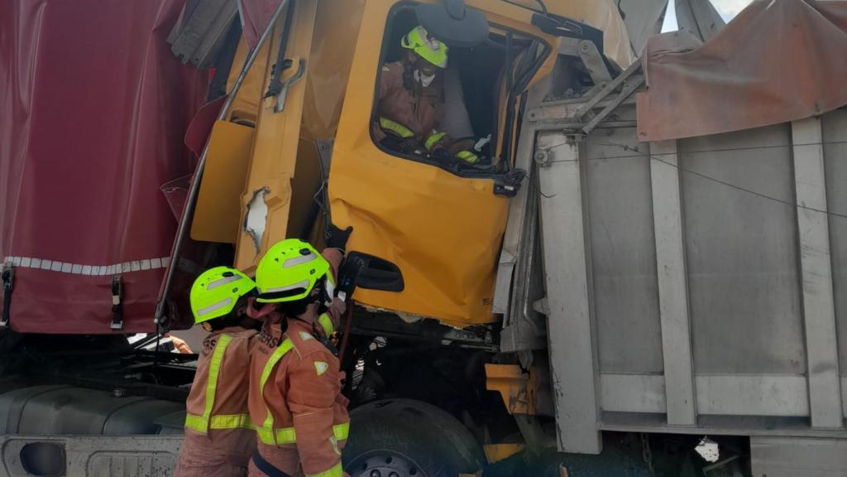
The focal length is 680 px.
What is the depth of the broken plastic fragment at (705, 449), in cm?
278.7
